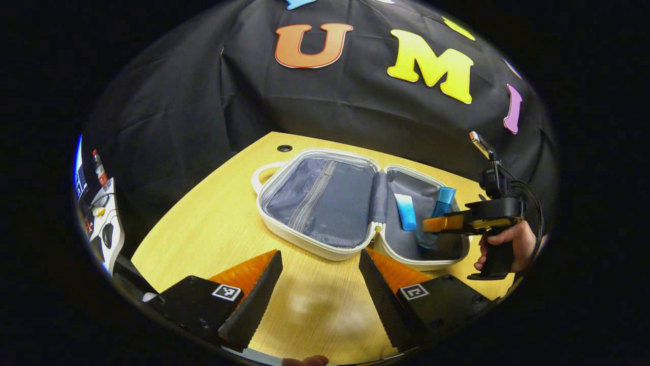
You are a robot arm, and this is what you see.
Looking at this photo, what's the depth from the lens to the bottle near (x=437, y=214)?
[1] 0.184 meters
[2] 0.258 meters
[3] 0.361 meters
2
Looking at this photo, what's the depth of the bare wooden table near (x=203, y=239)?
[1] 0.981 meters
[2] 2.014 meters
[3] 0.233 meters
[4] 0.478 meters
3
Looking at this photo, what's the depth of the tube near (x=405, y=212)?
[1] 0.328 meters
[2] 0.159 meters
1
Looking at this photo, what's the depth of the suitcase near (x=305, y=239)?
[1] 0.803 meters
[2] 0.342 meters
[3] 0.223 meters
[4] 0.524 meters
3
